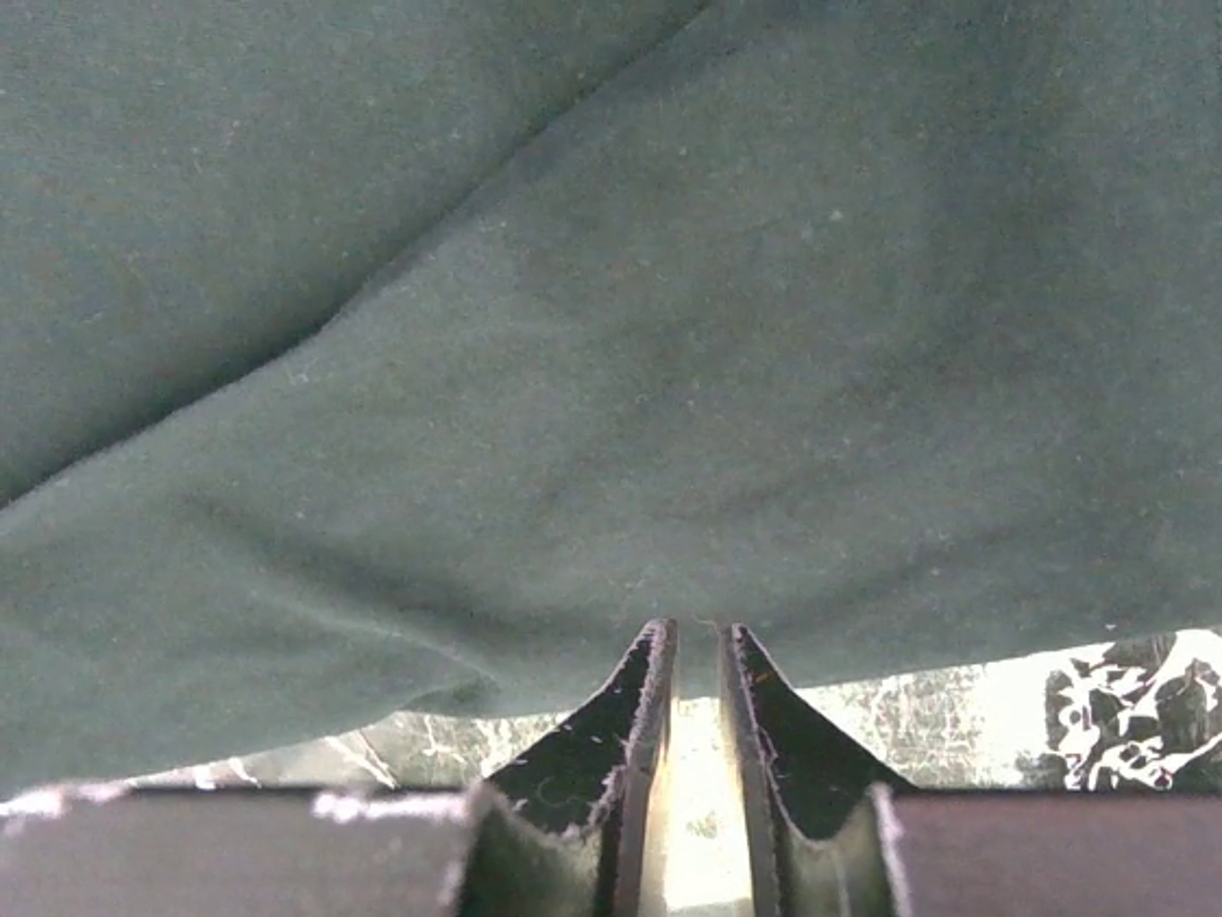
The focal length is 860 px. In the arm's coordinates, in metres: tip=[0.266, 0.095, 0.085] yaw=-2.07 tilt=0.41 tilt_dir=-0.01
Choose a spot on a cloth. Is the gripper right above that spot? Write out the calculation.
Cloth: at (458, 338)
Spot straight below the gripper: (759, 462)
Error right in the picture ≈ -0.075 m
Error up in the picture ≈ 0.029 m
Picture right, in the arm's axes = (cos(yaw), sin(yaw)) = (cos(-2.07), sin(-2.07)) = (-0.479, -0.878)
Picture up, in the arm's axes = (-sin(yaw), cos(yaw)) = (0.878, -0.479)
Move = error right · picture right + error up · picture up = -0.075 · (-0.479, -0.878) + 0.029 · (0.878, -0.479) = (0.061, 0.052) m
New position = tip + move = (0.266, 0.095) + (0.061, 0.052) = (0.327, 0.147) m
Distance to move = √(0.061² + 0.052²) = 0.080 m
Lined up (within 0.02 m)? 0.080 ≥ 0.02, so no
